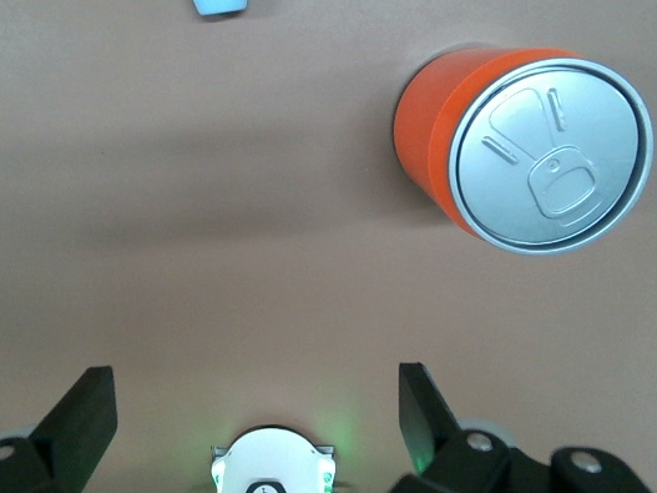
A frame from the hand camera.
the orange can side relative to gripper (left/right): Right.
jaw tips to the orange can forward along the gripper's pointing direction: 0.23 metres.
